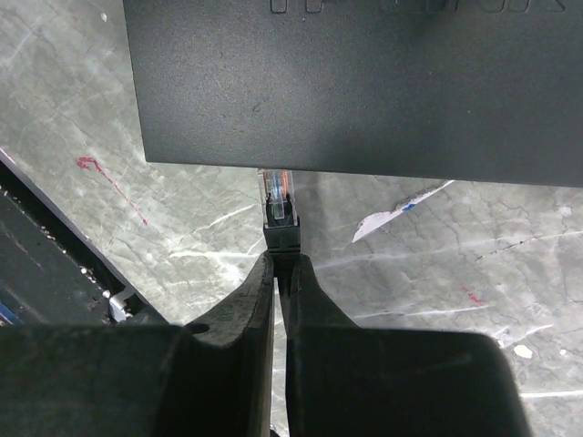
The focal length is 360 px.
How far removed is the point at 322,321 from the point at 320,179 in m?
0.072

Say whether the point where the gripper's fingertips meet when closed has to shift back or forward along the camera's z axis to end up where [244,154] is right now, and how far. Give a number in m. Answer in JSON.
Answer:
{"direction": "back", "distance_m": 0.039}

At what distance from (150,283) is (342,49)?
0.138 metres

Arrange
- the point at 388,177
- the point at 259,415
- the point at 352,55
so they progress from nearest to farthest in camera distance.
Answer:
the point at 259,415 < the point at 352,55 < the point at 388,177

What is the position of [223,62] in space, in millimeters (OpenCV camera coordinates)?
(-21, -43, 100)

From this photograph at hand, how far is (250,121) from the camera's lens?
4.17 inches

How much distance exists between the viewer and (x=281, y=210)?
12.7 centimetres

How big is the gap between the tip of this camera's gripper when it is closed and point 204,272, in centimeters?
4.2

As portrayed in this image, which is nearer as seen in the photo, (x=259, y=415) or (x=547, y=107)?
(x=259, y=415)

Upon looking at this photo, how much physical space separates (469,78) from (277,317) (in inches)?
3.36

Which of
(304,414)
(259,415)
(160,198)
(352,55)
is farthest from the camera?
(160,198)

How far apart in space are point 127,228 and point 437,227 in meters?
0.135

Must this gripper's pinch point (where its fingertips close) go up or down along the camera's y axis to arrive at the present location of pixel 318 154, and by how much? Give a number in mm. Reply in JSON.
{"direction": "up", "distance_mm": 37}

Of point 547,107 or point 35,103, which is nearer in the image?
point 547,107

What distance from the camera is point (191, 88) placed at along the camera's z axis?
104 millimetres

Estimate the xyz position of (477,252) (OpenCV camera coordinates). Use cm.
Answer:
(7.0, 1.4, 14.0)

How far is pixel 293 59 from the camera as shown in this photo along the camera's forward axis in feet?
0.323

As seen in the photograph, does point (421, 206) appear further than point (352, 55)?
Yes

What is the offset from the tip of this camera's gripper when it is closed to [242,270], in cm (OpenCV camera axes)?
(-2.0, 0.6, 1.3)

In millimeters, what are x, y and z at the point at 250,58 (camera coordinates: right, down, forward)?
(-13, -44, 99)

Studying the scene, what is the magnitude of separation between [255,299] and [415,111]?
2.70 inches

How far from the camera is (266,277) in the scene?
4.34 inches

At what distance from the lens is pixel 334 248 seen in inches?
5.90

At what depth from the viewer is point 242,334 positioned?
0.066 meters

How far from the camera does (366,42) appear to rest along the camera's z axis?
95 mm

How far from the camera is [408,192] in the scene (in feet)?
0.445

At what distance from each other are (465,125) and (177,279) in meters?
0.138
